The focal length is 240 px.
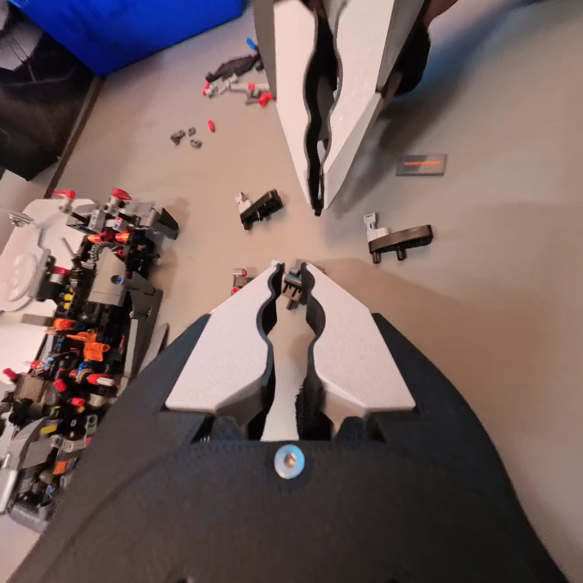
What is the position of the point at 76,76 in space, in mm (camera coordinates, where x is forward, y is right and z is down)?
(386, -339, -339)

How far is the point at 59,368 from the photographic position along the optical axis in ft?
0.644

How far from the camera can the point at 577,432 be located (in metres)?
0.121

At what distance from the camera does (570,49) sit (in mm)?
170

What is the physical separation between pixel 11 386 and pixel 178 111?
36.7 centimetres

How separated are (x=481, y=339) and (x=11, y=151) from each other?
0.585 metres

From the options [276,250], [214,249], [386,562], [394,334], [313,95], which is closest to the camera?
[386,562]

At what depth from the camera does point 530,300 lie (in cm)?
14.1

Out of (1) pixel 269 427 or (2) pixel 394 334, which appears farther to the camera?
(1) pixel 269 427

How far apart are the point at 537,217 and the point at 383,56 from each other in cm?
13.1

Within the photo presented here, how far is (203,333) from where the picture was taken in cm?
8.5

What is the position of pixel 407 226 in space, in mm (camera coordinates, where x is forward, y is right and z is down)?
(175, 83, -46)

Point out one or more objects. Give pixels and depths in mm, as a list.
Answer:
- blue box (126, 28): 329 mm
- large part-built car chassis (88, 315): 209 mm

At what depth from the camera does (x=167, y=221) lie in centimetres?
23.4

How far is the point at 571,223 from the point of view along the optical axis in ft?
0.474

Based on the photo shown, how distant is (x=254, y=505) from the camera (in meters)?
0.043

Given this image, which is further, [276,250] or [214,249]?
[214,249]

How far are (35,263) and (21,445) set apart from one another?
22.9 centimetres
